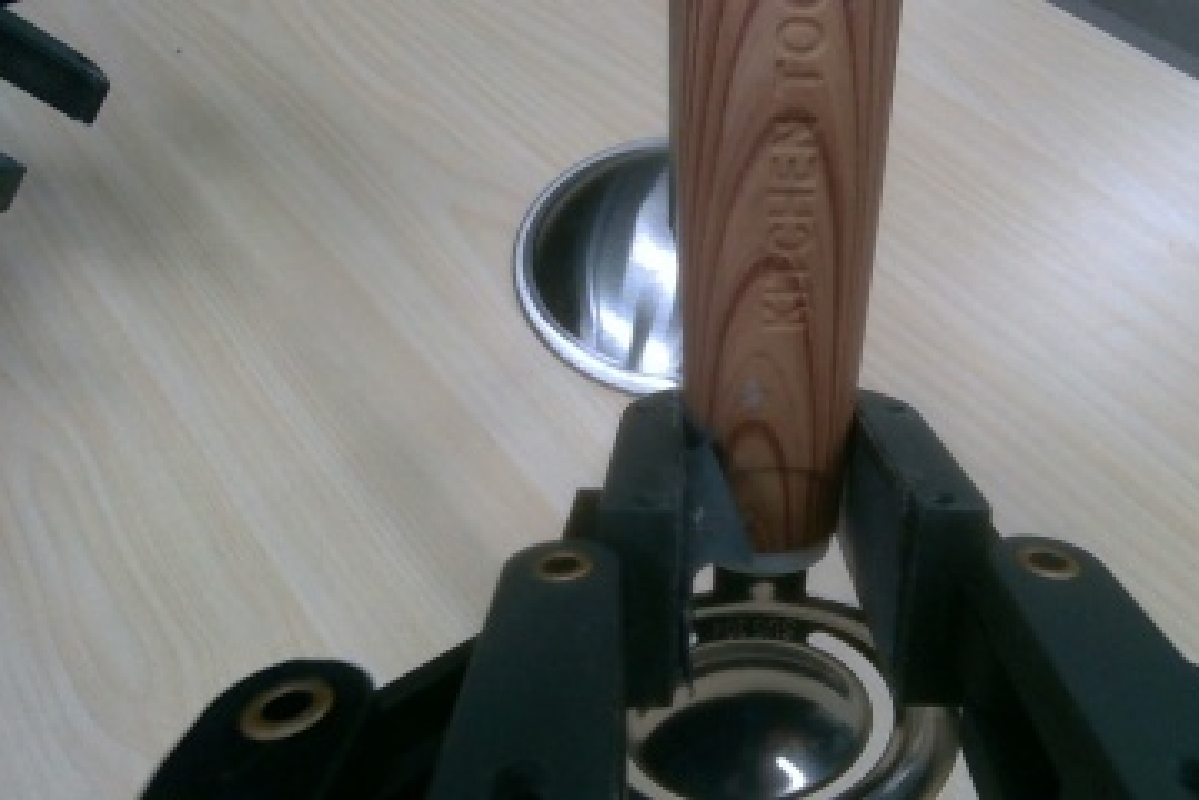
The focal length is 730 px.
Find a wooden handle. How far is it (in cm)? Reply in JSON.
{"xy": [781, 61], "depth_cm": 7.4}
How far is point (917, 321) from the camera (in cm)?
29.7
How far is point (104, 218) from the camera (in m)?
0.313
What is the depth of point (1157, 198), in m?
0.339
